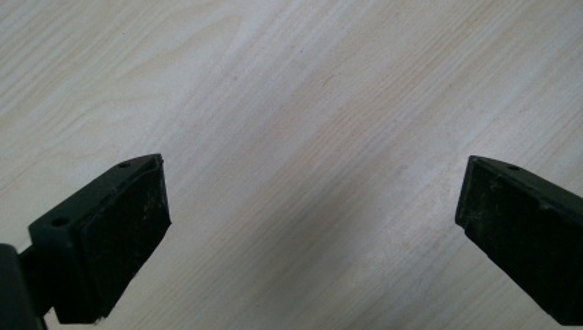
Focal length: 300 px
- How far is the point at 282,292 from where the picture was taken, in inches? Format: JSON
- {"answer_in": 6.2}
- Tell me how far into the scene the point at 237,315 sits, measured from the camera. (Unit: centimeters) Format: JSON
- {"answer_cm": 15.7}
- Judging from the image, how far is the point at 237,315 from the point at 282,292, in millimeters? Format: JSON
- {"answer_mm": 27}
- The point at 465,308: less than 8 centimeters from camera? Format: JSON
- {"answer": false}
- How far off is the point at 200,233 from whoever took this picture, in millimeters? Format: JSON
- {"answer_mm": 160}
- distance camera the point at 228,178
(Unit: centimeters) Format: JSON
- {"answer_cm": 16.1}
